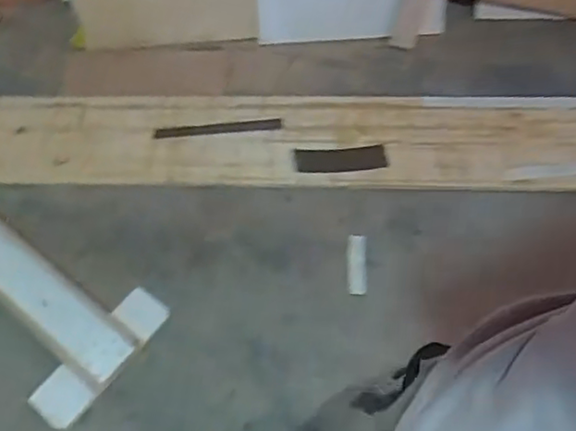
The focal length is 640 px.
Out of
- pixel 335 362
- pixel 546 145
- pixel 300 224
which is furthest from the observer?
pixel 546 145

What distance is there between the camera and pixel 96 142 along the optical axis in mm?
1829

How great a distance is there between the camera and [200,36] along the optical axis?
202.0cm

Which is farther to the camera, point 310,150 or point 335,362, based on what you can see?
point 310,150

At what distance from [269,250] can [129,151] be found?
49.9 centimetres

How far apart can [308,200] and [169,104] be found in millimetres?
514

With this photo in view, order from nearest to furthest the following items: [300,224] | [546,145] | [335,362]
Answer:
[335,362]
[300,224]
[546,145]

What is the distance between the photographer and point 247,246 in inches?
66.35

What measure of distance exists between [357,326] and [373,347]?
0.061 m

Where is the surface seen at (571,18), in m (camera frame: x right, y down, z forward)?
(0.976, -0.680, 2.268)

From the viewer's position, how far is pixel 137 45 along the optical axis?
77.83 inches

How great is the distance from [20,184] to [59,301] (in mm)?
461

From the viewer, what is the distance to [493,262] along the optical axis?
1.734 m

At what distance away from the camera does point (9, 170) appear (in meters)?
1.823

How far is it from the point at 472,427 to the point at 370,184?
1436 mm

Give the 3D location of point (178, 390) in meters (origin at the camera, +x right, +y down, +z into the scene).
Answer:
(-0.250, 0.399, 1.479)

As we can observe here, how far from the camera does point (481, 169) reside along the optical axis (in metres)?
1.876

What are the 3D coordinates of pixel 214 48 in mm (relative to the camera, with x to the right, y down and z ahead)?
(-239, -540, 2044)

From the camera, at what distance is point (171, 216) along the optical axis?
1.714m

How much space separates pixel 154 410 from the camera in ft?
4.803

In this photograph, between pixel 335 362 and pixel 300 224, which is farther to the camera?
pixel 300 224

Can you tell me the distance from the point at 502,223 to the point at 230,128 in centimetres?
80.3

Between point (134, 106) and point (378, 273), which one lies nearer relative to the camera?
point (378, 273)
